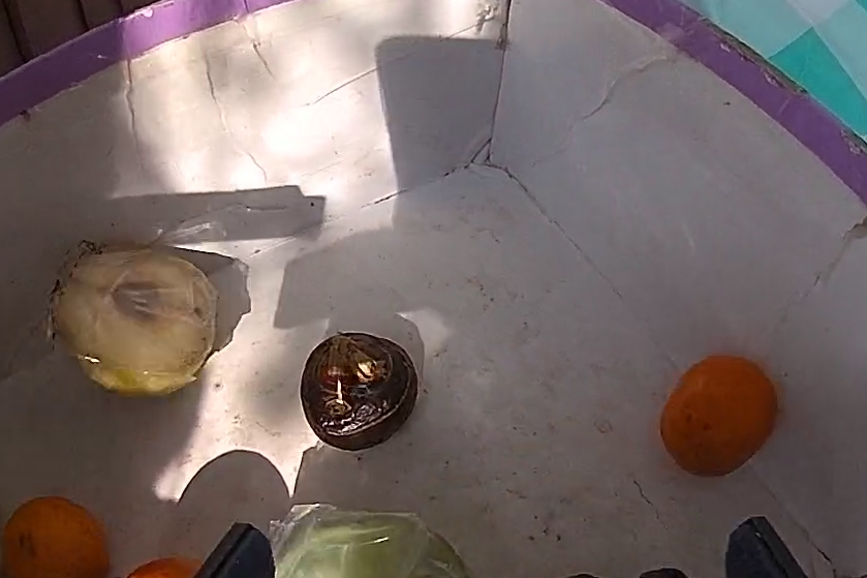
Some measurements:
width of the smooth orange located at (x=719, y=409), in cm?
4.3 cm wide.
